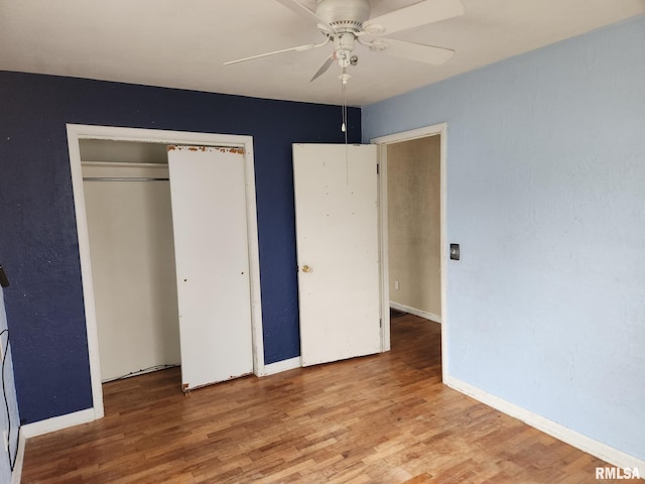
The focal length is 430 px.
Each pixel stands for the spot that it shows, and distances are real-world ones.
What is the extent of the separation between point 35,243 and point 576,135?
3.29m

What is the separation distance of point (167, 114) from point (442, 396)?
2.87 m

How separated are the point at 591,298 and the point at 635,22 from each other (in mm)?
1403

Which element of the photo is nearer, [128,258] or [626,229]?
[626,229]

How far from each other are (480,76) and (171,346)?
3319 mm

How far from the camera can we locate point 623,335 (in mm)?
2221

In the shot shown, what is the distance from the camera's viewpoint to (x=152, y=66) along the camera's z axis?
2.57m

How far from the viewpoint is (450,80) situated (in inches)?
119

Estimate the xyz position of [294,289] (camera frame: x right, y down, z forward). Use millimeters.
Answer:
(-243, 420, 3727)

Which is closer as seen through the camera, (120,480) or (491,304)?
(120,480)

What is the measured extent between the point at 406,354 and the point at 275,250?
5.15 feet

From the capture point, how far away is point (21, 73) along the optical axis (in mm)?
2607

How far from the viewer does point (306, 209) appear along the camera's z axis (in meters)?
3.58

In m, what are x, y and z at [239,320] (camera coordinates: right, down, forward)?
(-0.69, 0.65, 3.52)

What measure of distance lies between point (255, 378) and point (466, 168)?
2.35 metres

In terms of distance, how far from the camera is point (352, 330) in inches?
150

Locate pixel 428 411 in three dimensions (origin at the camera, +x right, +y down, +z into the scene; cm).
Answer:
(72, 116, 290)

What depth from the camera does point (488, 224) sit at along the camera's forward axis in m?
2.86

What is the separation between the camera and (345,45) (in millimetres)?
1682

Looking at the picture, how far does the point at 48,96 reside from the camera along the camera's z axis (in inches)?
106

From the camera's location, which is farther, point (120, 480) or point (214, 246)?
point (214, 246)

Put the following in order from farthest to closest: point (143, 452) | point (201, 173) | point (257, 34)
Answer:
point (201, 173) → point (143, 452) → point (257, 34)

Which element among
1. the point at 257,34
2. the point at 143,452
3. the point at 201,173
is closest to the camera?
the point at 257,34
